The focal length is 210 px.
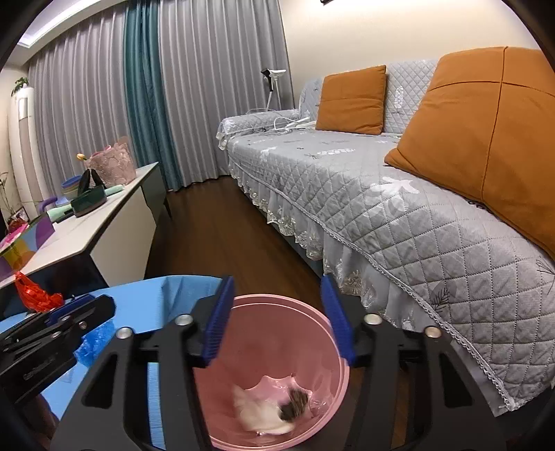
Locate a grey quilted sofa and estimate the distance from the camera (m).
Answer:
(399, 208), 0.287 m

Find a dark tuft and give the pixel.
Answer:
(295, 405)

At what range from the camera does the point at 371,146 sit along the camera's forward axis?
63.0cm

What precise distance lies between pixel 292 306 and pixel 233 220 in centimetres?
98.2

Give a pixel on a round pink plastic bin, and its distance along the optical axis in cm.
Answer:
(312,382), 33.4 cm

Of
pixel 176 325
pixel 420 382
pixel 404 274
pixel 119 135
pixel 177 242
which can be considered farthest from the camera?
pixel 119 135

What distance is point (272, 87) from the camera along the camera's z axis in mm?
1788

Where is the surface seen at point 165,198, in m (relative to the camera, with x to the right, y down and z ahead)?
(-0.814, -0.214, 1.393)

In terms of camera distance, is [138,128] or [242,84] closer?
[138,128]

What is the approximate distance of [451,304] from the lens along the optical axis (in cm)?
20.9

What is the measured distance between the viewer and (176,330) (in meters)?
0.067

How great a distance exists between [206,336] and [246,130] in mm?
1676

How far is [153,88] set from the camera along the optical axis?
1.473m

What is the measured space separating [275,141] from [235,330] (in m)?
0.851

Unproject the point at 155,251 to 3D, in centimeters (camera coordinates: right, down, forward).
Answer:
(-67.2, 13.1, 103.6)

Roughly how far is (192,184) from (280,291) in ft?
5.926

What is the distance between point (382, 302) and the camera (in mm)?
351

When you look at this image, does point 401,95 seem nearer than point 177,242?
Yes

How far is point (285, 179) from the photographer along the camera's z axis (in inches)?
25.43

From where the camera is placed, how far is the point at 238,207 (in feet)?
4.628
